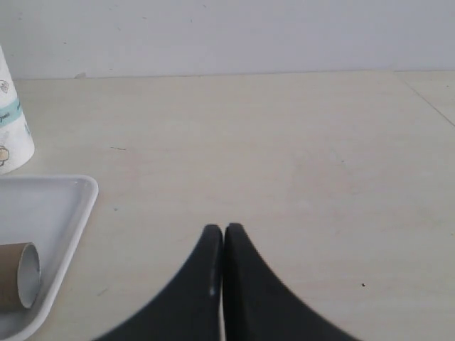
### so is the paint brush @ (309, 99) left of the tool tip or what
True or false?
I can't spot any paint brush.

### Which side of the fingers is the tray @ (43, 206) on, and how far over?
7.4 inches to the left.

